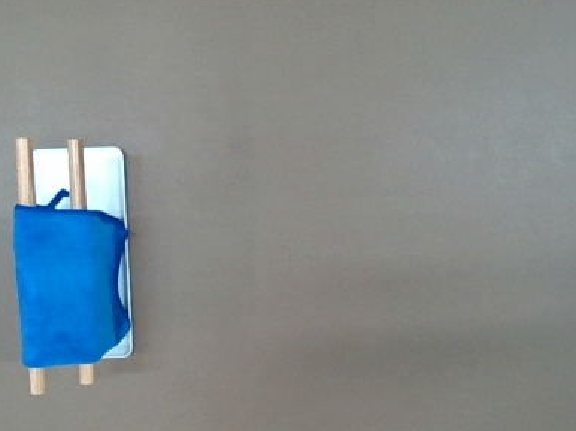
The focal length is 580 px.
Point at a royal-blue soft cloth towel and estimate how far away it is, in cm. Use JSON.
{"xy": [67, 249], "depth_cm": 54.4}
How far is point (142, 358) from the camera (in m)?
0.675
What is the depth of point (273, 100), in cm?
65.2
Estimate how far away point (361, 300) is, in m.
0.671
